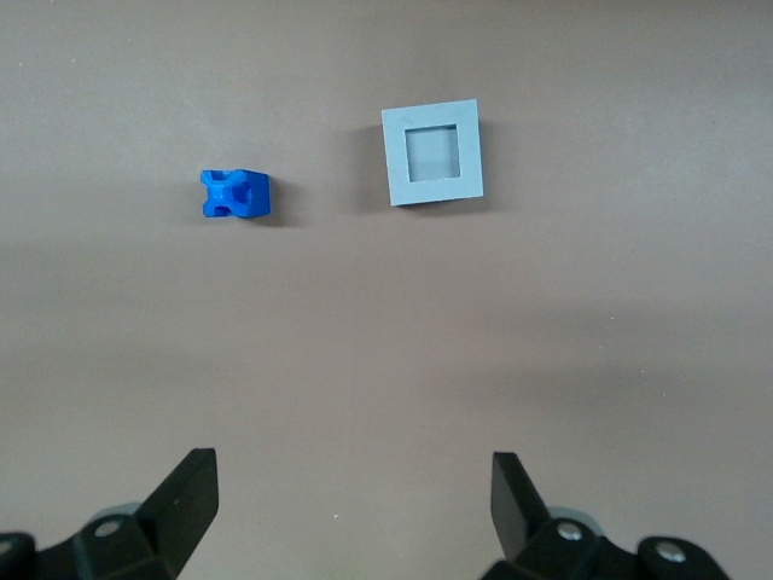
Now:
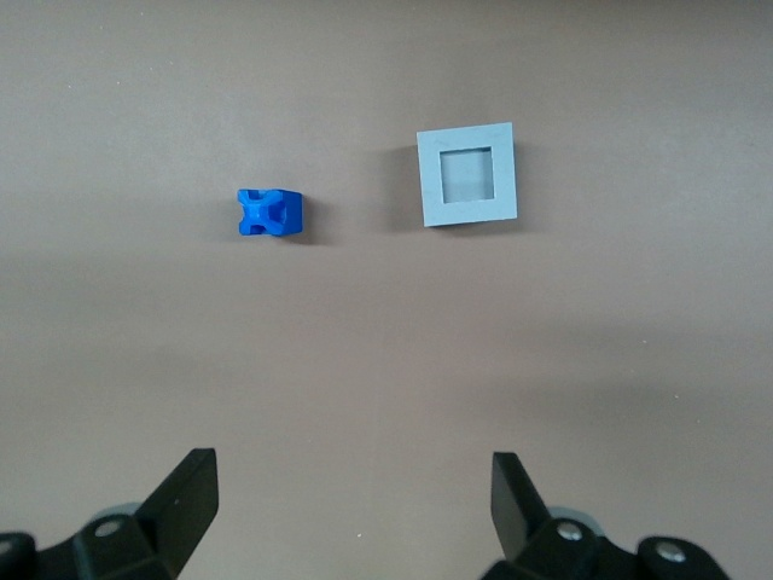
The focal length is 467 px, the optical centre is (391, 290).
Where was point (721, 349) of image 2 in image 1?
[685, 324]
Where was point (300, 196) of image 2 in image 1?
[266, 177]
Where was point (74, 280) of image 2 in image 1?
[36, 267]
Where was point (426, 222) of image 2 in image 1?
[393, 202]
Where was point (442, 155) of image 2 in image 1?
[407, 133]
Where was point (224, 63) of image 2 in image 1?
[184, 40]
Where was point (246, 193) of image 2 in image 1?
[210, 174]
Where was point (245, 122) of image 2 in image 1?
[208, 102]
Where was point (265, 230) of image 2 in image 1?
[229, 211]
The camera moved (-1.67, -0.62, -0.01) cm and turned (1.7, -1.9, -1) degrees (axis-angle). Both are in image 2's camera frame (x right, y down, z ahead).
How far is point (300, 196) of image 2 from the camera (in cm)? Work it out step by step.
In image 1: (266, 177)
Lens distortion: small
Corrected for the turn = (266, 177) rotated by (-1.7, 1.9, 1) degrees = (285, 190)
Shift in x = 285 − 300 = -15 px
Pixels from centre = 285 − 391 = -106 px
Depth = (focal length × move right − pixels from centre × move ahead) / shift = (467 × (-1.67) − (-106) × (-0.01)) / (-15) = (-779.89 − 1.06) / (-15) = -780.95 / (-15) = 52.1 cm
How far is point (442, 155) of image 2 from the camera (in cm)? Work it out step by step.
In image 1: (407, 133)
Lens distortion: small
Corrected for the turn = (407, 133) rotated by (-1.7, 1.9, 1) degrees = (425, 148)
Shift in x = 425 − 442 = -17 px
Pixels from centre = 425 − 391 = 34 px
Depth = (focal length × move right − pixels from centre × move ahead) / shift = (467 × (-1.67) − 34 × (-0.01)) / (-17) = (-779.89 − (-0.34)) / (-17) = -779.55 / (-17) = 45.9 cm
